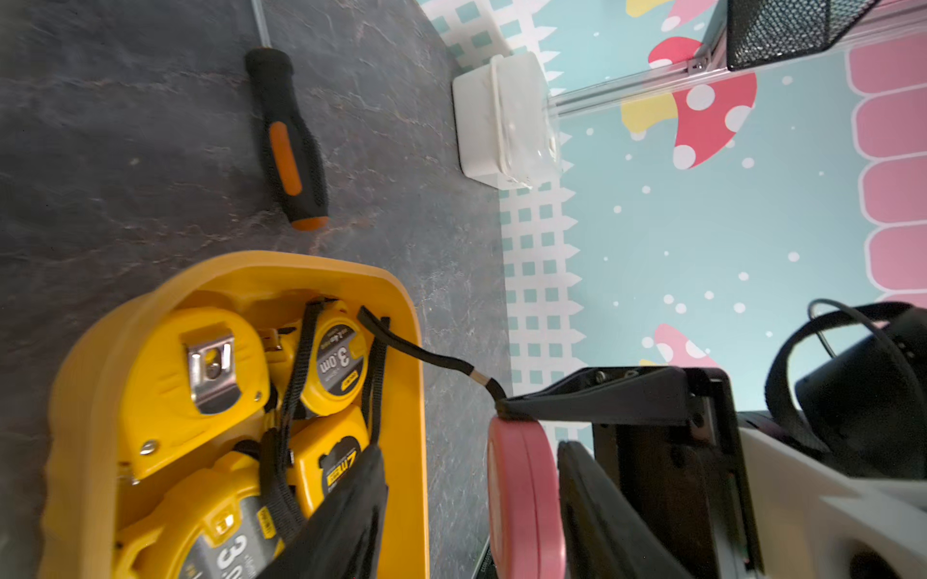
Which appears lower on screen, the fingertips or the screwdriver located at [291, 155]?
The fingertips.
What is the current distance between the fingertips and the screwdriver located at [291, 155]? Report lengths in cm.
18.2 cm.
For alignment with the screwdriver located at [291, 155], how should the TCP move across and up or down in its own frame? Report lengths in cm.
Left 10.3 cm and up 6.4 cm.
